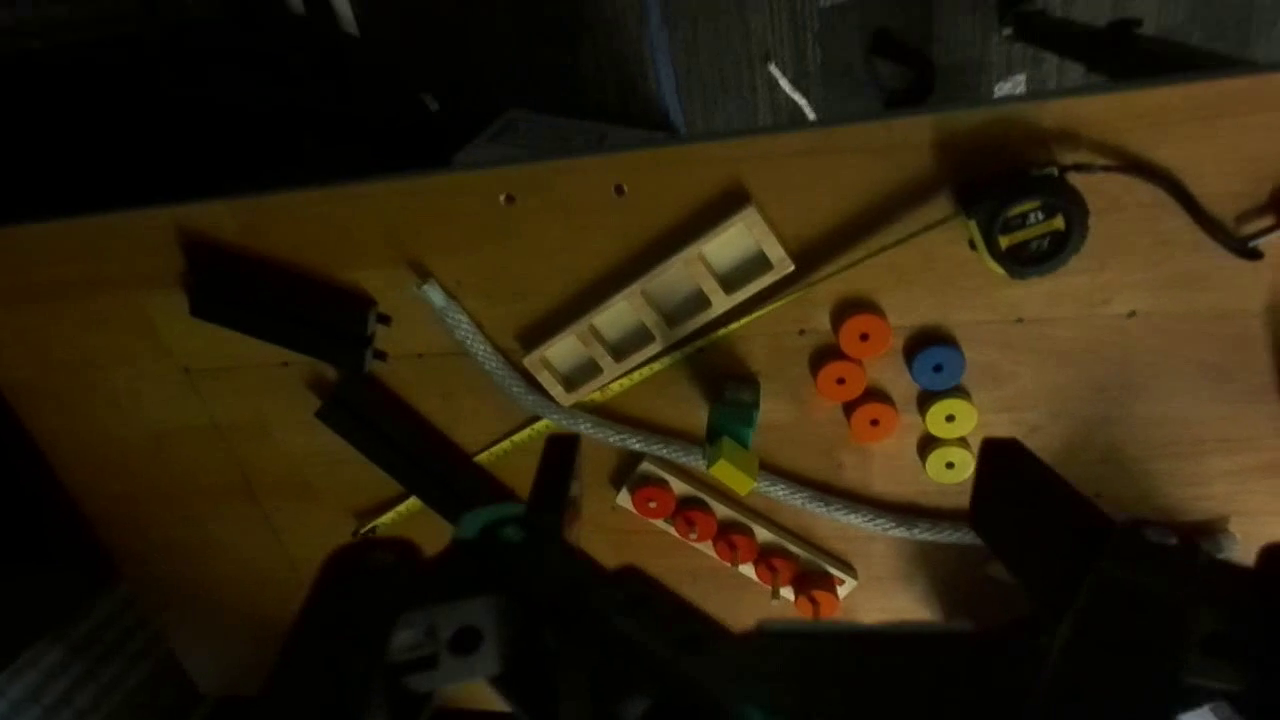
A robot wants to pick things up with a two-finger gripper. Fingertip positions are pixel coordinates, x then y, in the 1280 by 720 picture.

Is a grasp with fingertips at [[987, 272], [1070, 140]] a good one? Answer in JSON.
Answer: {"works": true}

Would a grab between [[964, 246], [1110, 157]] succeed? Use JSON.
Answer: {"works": true}

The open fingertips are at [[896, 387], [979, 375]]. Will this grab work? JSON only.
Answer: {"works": true}

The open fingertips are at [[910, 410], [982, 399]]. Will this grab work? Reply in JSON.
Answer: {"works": true}

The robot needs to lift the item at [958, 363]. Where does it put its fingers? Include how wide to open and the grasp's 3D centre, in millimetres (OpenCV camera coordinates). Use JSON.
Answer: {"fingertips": [[888, 356], [993, 412]], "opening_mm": 90, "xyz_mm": [215, 15, 529]}

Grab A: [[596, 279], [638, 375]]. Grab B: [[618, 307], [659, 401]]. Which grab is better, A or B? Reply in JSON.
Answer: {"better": "A", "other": "finger_hits_object"}

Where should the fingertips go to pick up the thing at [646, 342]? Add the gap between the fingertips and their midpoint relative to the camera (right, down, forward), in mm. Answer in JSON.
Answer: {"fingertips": [[598, 279], [636, 378]], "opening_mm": 88, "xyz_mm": [-19, -26, 551]}

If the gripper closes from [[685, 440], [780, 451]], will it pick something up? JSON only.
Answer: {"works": true}

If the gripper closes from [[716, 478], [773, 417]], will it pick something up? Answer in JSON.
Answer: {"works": true}

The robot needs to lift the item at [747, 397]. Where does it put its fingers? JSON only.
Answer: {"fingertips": [[692, 441], [772, 451]]}

